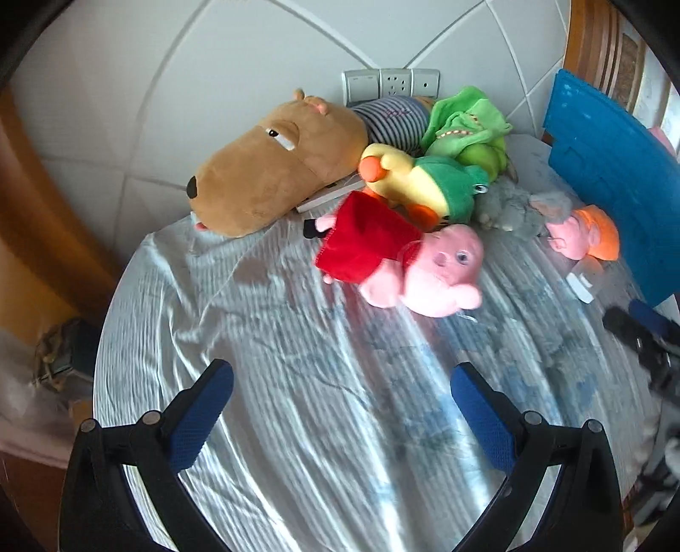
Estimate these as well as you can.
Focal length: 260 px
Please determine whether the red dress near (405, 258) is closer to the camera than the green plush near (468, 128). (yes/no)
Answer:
Yes.
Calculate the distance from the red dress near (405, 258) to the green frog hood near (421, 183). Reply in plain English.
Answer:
The distance is about 11.2 cm.
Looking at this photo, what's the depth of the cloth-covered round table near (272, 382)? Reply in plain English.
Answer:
Close to 27.3 cm.
